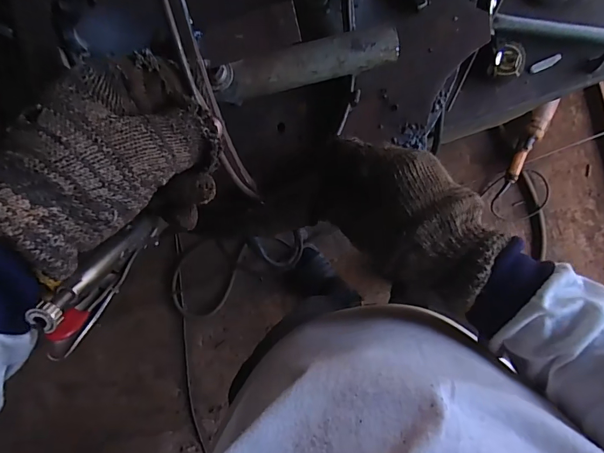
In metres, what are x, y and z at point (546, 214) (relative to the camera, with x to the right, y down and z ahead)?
(0.698, -0.035, 1.187)

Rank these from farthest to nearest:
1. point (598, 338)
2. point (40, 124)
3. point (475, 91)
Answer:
1. point (475, 91)
2. point (598, 338)
3. point (40, 124)

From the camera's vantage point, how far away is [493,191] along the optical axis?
1183 millimetres

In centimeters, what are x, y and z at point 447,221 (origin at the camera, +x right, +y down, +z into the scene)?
(9.8, -0.3, 28.1)

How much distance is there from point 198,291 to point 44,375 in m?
0.59

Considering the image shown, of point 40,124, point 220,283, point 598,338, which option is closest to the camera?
point 40,124

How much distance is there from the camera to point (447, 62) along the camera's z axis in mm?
377

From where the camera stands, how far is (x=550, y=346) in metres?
0.26

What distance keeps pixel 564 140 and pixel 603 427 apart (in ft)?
3.78

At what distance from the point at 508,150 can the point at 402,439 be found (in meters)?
1.16

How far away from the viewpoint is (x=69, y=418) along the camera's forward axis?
1.36 metres

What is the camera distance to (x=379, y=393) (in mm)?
226

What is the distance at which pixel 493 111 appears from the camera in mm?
680

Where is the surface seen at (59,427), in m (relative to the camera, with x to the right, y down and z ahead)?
(-0.788, 0.653, 1.346)

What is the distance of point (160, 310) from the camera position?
135.6 cm

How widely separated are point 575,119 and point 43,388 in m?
1.81

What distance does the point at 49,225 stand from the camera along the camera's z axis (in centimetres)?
19.9

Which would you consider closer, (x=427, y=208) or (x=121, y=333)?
(x=427, y=208)

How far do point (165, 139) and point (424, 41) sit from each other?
0.26 metres

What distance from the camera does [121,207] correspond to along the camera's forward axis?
0.22m

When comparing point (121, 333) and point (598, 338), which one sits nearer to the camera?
point (598, 338)

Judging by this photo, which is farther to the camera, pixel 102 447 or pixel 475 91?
pixel 102 447

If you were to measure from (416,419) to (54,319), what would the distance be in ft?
0.62
